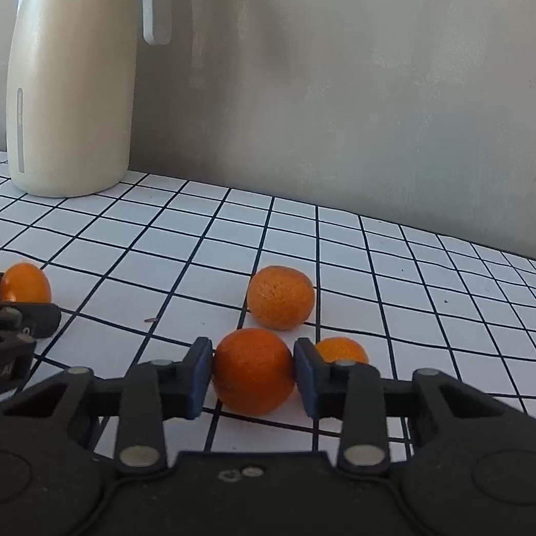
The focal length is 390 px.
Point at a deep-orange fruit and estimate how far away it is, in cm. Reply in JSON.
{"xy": [252, 370], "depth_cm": 12.6}
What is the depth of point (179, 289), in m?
0.246
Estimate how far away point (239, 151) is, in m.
0.424
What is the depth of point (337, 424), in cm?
17.1
